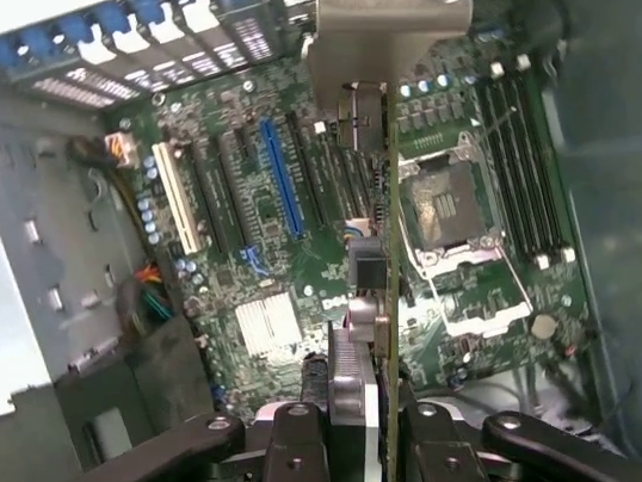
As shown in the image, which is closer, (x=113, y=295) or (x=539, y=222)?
(x=113, y=295)

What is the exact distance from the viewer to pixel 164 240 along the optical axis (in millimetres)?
372

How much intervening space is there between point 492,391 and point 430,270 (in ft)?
0.39

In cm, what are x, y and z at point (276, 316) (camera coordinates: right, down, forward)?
(-3.5, 5.9, 36.9)

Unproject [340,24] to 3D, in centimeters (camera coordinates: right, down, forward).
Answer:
(0.3, -3.8, 8.1)

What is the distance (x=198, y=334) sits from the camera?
1.247ft

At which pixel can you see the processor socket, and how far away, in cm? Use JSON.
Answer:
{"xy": [446, 208], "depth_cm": 36.0}

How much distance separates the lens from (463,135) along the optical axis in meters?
0.35

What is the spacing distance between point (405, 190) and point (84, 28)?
233 millimetres

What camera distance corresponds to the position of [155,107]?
362mm

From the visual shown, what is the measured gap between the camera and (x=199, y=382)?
0.35 meters

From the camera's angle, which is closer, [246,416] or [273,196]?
[273,196]

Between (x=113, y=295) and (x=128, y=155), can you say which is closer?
(x=113, y=295)

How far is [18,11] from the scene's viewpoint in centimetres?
20.9

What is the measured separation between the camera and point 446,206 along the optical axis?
36.0 centimetres

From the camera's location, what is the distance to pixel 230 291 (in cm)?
37.6

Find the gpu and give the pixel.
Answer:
(389, 285)

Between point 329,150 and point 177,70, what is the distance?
0.12 meters

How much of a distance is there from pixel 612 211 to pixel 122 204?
1.146ft
